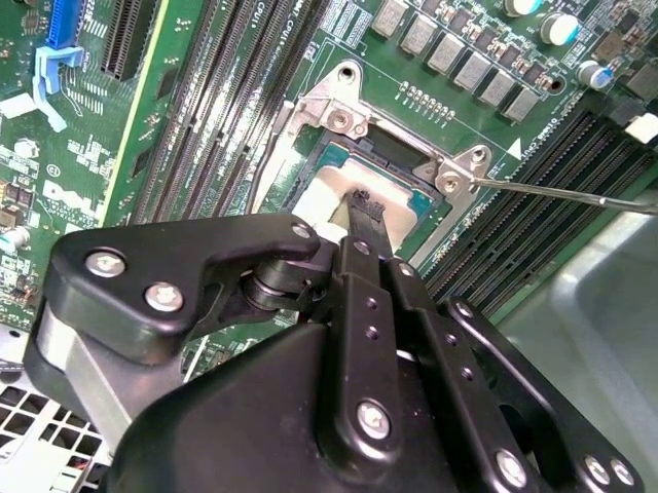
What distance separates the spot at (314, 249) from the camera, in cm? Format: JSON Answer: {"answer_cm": 11.2}
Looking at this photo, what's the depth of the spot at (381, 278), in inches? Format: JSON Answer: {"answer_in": 4.8}
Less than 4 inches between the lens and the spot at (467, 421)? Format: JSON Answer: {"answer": true}
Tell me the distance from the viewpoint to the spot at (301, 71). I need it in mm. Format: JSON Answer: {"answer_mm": 135}
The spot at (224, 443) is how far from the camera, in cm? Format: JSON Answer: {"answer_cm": 5.5}
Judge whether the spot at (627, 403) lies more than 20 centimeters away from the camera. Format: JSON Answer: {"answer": false}
